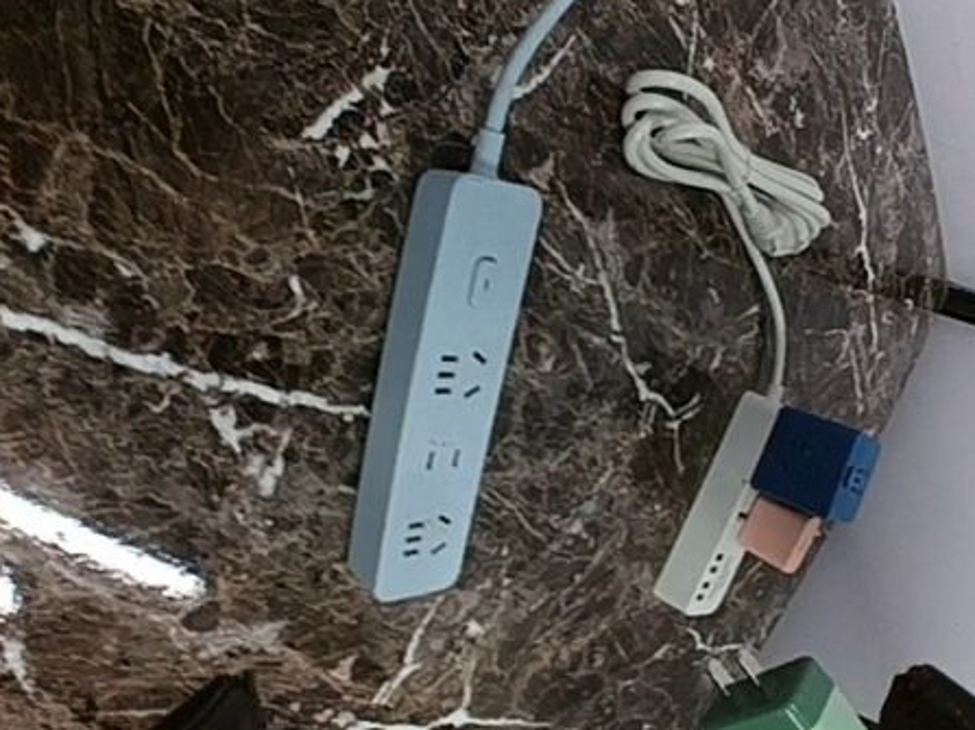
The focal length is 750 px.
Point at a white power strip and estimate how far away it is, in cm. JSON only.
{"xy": [470, 234], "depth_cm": 26.4}
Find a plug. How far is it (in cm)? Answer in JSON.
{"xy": [790, 713], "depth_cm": 19.0}
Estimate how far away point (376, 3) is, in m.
0.237
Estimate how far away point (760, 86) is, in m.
0.413
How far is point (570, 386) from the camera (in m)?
0.371
